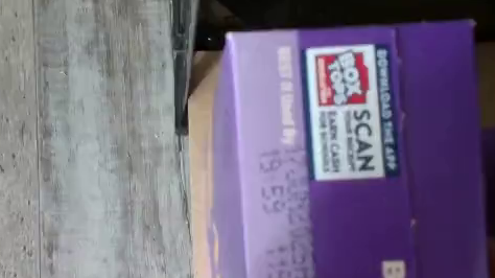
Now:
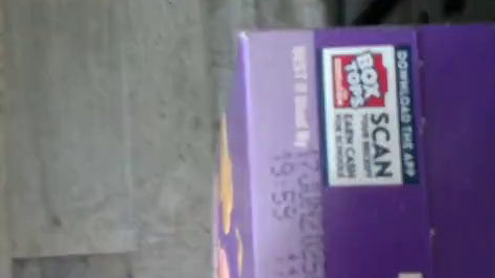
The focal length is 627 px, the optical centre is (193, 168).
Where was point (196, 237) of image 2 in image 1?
[16, 262]
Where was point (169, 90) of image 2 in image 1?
out of view
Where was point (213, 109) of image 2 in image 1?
[41, 114]
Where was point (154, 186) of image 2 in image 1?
out of view
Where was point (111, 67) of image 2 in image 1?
out of view
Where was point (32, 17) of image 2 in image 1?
out of view
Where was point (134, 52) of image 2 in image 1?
out of view
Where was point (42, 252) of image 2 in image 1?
out of view
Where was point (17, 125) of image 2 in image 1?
out of view
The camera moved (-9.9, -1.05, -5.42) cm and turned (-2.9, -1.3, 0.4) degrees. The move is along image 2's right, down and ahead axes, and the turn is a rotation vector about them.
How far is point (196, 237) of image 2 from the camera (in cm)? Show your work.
Match in image 1: (16, 262)
Lens distortion: small
With the camera's turn undone = (16, 262) rotated by (2.9, 1.3, -0.4) degrees = (33, 230)
Parallax in x = 33 − 196 = -163 px
Pixels from centre = 33 − 193 = -160 px
Depth = (focal length × move right − pixels from centre × move ahead) ÷ parallax = (627 × (-9.9) − (-160) × (-5.42)) ÷ (-163) = (-6207.3 − 867.2) ÷ (-163) = -7074.5 ÷ (-163) = 43.4 cm
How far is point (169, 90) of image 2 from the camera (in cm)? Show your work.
Match in image 1: out of view, so can't triangulate
Depth by eye ≈ 44.3 cm
